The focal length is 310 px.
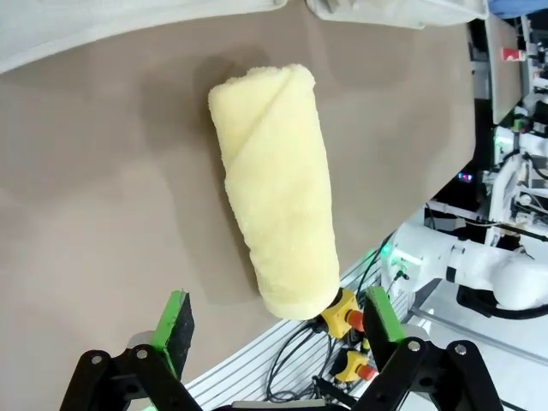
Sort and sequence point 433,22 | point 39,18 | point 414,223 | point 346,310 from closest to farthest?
point 39,18 < point 433,22 < point 346,310 < point 414,223

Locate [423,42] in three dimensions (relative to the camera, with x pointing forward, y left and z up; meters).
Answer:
(0.429, -0.253, 0.283)

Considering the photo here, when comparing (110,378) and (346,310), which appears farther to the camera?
(346,310)

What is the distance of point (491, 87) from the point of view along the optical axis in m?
1.146

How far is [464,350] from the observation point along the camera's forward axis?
8.4 centimetres

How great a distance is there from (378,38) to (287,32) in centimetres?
15.9

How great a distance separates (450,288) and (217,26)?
277.2 cm

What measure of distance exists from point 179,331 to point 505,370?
2443mm

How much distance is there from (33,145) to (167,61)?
0.115m

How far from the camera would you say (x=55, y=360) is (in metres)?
0.190

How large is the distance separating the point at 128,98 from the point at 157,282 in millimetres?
147

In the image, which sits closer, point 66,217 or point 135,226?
point 66,217

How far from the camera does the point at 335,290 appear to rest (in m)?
0.277

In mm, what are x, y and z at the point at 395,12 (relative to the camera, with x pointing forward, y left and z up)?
(274, -133, 217)

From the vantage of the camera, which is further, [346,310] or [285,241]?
[346,310]

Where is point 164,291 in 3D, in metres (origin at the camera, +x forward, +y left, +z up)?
(0.247, 0.092, -0.069)

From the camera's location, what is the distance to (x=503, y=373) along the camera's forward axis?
1526 mm

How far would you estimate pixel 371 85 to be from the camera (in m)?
0.358

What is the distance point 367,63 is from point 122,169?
307 mm

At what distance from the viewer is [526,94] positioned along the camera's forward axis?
5.685 feet

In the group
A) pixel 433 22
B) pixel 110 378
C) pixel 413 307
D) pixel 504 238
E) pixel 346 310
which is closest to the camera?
pixel 110 378

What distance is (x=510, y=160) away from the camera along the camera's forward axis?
154.3 centimetres

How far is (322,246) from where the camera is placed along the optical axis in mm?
250
